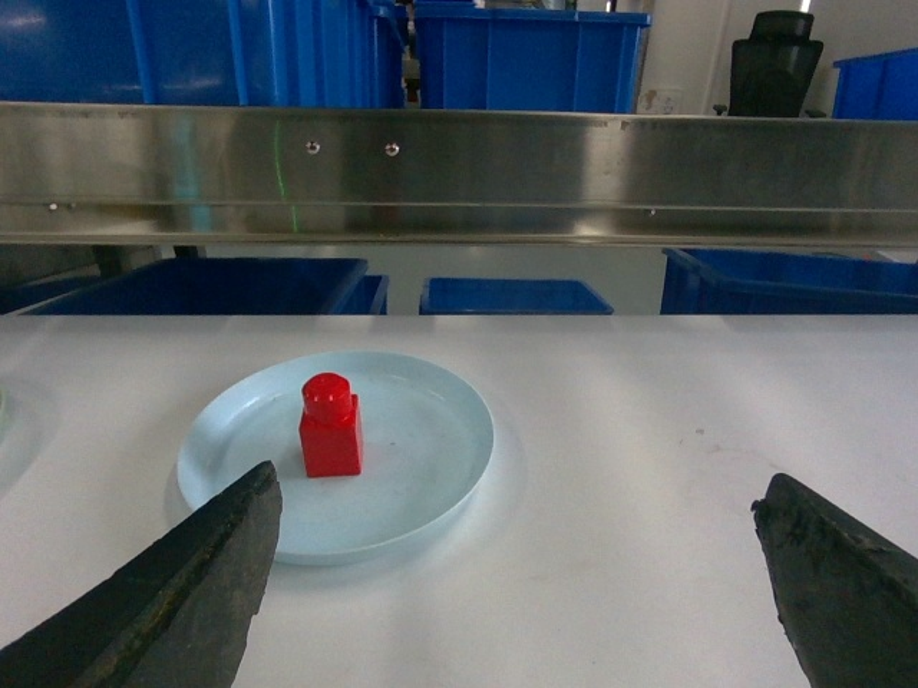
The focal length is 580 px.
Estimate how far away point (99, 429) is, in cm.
37.3
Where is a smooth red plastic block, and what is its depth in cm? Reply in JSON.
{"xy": [330, 426], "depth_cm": 31.6}
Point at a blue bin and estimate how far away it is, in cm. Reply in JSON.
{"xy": [719, 283], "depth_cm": 80.1}
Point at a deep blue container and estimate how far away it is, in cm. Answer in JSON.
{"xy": [552, 60], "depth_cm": 88.6}
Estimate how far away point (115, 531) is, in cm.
30.2
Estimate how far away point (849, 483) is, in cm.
35.4
